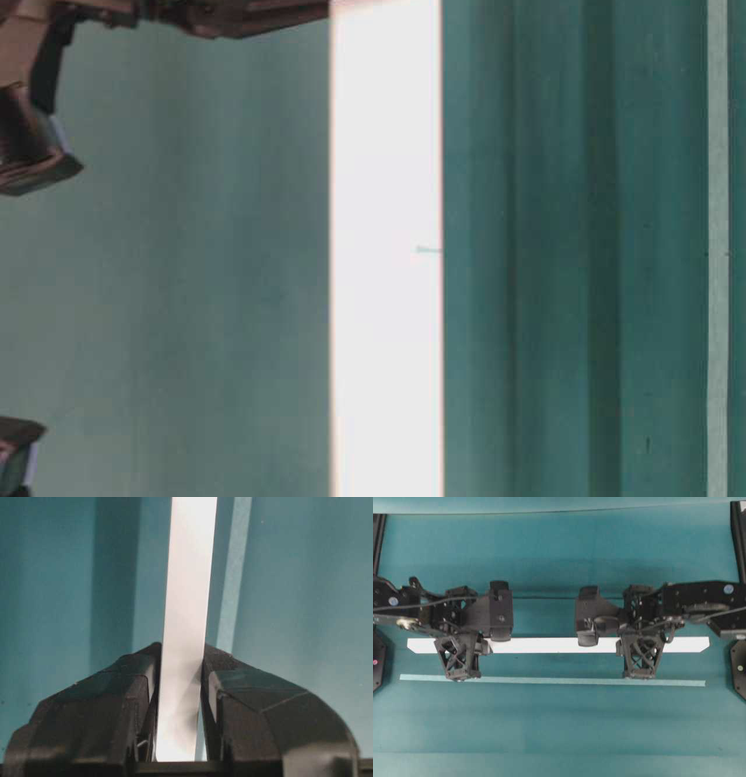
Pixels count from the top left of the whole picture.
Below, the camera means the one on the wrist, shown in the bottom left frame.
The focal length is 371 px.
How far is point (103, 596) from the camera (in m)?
0.260
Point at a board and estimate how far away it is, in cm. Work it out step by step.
Location: (189, 584)
Opposite edges: (163, 627), (205, 630)
Apparent span = √((205 − 163)² + (630 − 627)²) = 42 px
True span ≈ 1.4 cm
Distance from the camera = focal length × true span ÷ apparent span = 371 × 1.4 ÷ 42 = 12.4 cm
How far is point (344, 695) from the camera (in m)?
0.285
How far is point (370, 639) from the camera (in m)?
0.274
